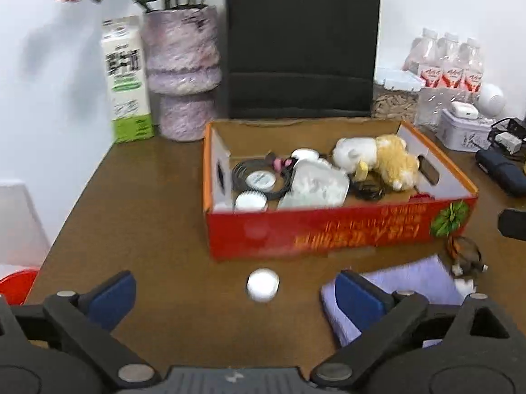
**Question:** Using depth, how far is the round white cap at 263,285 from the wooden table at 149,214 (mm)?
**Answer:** approximately 189 millimetres

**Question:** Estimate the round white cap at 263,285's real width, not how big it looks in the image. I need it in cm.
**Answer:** approximately 3.2 centimetres

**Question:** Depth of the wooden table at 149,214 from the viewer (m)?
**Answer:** approximately 0.430 metres

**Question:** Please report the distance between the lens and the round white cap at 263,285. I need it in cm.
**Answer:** approximately 31.8 centimetres

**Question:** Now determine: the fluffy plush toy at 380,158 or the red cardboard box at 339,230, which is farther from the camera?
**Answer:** the fluffy plush toy

